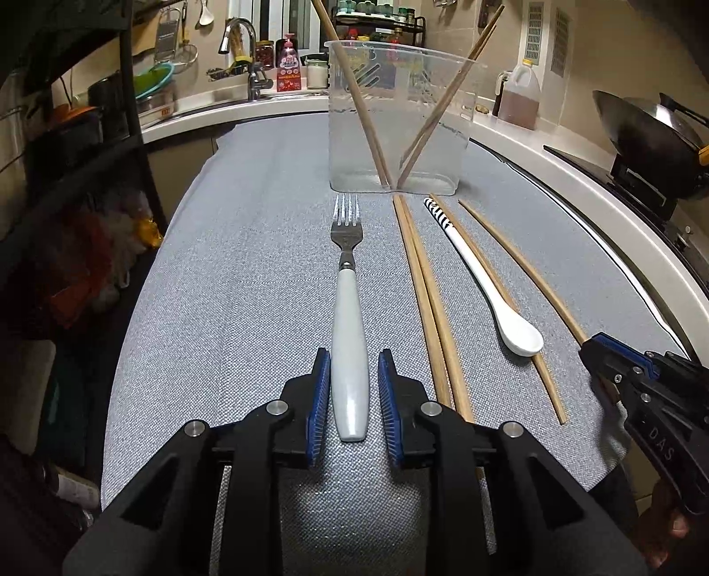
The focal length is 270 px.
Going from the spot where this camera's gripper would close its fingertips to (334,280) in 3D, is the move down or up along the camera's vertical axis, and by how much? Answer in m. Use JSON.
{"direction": "up", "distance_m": 0.039}

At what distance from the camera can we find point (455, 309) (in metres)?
0.158

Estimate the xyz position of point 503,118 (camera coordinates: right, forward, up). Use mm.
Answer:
(478, 655, 549)

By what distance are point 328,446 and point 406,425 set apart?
0.045m

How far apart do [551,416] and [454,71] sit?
0.279 metres

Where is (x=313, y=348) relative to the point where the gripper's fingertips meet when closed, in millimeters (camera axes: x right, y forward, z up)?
(-21, 4, 4)

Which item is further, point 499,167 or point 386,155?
point 499,167

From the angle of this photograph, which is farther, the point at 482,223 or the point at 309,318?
the point at 482,223

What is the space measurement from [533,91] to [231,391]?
1016 millimetres

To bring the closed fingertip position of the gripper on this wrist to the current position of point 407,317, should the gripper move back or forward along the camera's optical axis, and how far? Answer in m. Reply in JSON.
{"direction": "forward", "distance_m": 0.023}

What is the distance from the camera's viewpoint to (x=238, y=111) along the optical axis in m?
0.555

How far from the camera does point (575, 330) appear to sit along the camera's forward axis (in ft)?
0.472

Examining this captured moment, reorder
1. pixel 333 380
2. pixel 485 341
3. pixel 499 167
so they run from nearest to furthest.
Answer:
pixel 333 380 → pixel 485 341 → pixel 499 167

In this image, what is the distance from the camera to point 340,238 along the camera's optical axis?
203mm

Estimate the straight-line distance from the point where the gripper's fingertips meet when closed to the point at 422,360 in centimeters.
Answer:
3.5

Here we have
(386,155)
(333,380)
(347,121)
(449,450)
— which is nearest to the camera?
(449,450)

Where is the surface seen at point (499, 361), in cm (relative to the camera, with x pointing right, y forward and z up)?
(8.0, 13.2, -4.1)

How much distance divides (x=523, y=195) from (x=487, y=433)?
0.343 m

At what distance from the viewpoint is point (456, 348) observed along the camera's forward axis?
138mm

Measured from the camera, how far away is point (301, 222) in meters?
0.219

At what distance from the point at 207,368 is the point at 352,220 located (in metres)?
0.157

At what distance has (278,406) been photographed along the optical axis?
78mm

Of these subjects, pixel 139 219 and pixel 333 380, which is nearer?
pixel 333 380

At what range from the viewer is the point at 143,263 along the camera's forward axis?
2.095 feet

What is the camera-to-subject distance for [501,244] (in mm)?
215

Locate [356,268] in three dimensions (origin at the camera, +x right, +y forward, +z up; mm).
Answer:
(1, 180, 13)
